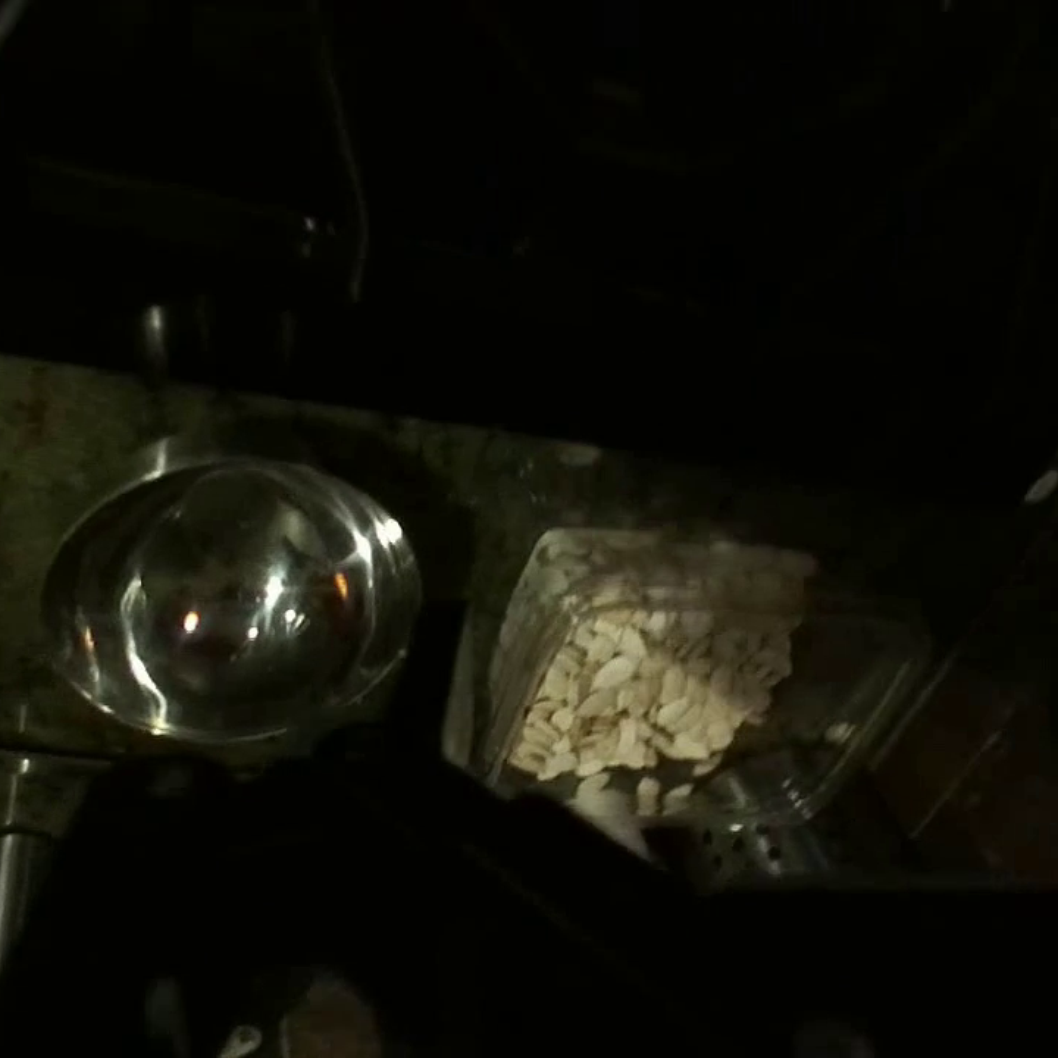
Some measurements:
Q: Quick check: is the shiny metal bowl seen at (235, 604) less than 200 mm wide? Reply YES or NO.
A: YES
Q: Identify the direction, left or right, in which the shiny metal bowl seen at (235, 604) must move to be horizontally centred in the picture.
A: right
